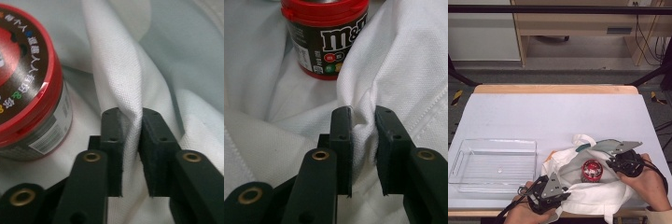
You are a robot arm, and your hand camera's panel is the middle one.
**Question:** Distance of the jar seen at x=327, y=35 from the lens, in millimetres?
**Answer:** 141 millimetres.

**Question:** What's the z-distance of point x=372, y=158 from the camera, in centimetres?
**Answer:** 8.8 centimetres.

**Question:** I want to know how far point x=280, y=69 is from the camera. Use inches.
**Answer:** 7.3 inches.

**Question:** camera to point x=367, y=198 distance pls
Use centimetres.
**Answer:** 8.9 centimetres.

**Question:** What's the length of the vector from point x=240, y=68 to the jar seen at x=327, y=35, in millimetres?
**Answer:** 72 millimetres.

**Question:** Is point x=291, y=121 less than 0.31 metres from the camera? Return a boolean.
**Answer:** True

